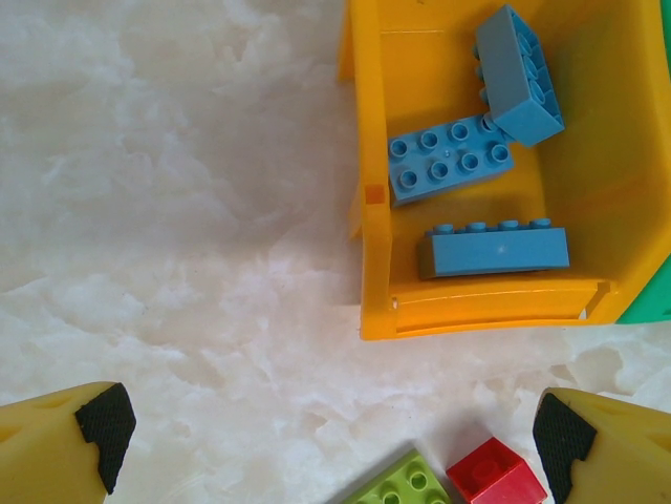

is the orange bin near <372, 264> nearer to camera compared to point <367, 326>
Yep
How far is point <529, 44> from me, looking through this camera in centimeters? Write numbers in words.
Twenty-two centimetres
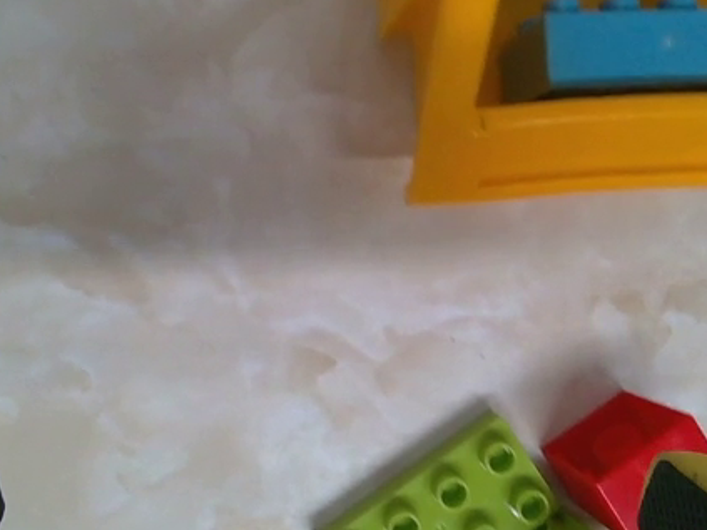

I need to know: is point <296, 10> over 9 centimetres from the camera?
Yep
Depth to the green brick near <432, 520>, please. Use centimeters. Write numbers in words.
Eighteen centimetres
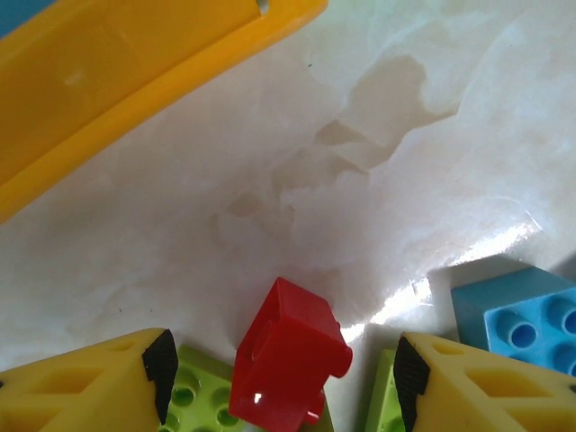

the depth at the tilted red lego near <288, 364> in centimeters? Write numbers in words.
Nine centimetres
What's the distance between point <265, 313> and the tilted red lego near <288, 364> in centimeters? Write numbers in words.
Two centimetres
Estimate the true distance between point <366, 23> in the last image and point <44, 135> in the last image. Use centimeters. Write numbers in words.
Nine centimetres
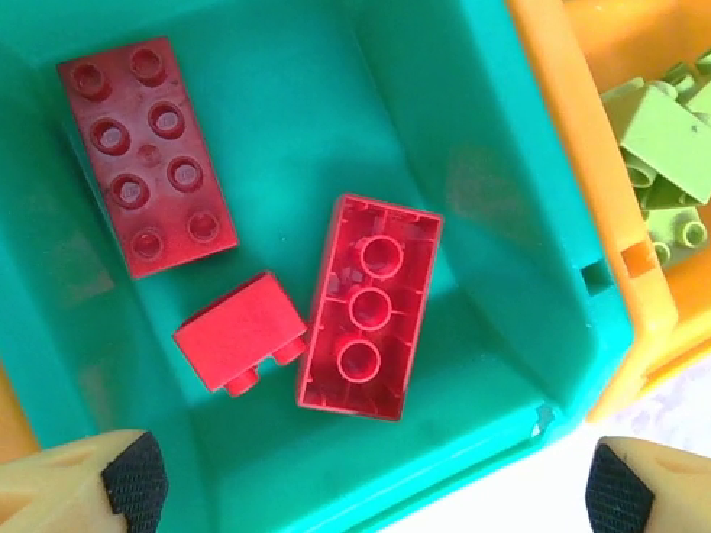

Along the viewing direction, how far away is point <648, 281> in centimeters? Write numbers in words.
Twelve centimetres
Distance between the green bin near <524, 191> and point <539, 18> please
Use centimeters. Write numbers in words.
Four centimetres
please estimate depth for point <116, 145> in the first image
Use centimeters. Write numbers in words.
Twenty-two centimetres
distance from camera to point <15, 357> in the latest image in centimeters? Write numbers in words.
Eleven centimetres
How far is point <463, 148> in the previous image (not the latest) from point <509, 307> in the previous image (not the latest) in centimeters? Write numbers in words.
Five centimetres
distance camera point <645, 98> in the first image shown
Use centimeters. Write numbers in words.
Sixteen centimetres
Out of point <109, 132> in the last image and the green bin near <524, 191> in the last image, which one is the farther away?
Point <109, 132> in the last image
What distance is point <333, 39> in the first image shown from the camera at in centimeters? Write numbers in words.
Twenty-three centimetres
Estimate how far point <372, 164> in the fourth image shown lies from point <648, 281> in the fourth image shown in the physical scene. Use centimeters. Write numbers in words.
Ten centimetres
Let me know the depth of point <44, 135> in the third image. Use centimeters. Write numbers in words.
Eight centimetres
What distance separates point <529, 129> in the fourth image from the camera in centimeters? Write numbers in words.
Twelve centimetres
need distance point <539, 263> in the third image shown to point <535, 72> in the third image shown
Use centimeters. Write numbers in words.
Six centimetres
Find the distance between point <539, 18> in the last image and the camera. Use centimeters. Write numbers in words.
Twelve centimetres
